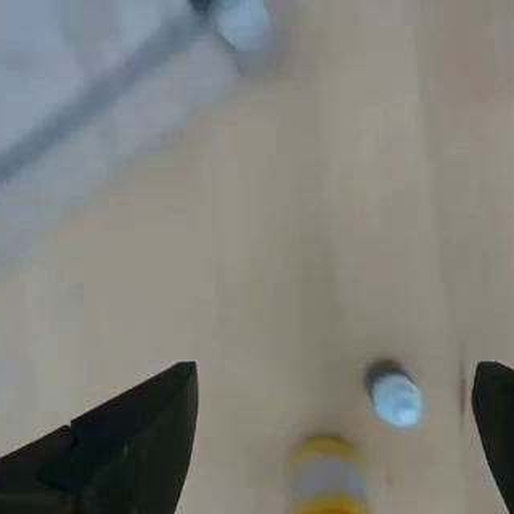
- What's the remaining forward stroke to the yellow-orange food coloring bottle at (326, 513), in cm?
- 3.5 cm
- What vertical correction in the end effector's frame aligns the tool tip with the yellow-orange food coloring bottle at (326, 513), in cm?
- down by 6.7 cm
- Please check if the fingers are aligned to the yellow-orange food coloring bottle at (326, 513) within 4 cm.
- no
